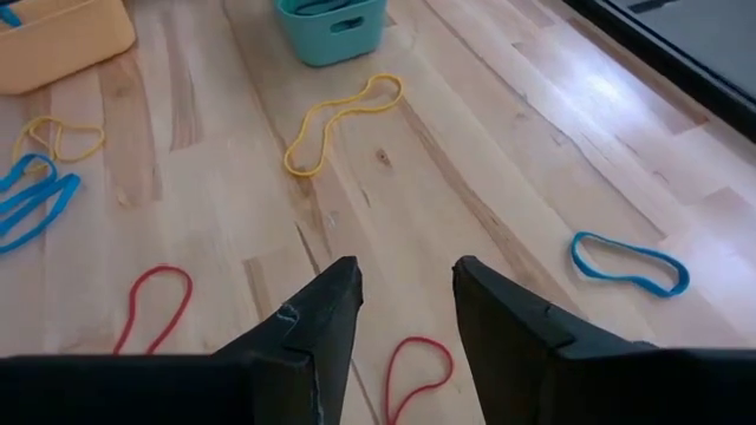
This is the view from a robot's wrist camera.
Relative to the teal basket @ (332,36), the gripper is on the right.
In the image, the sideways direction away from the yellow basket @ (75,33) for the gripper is right.
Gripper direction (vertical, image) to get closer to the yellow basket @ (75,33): up.
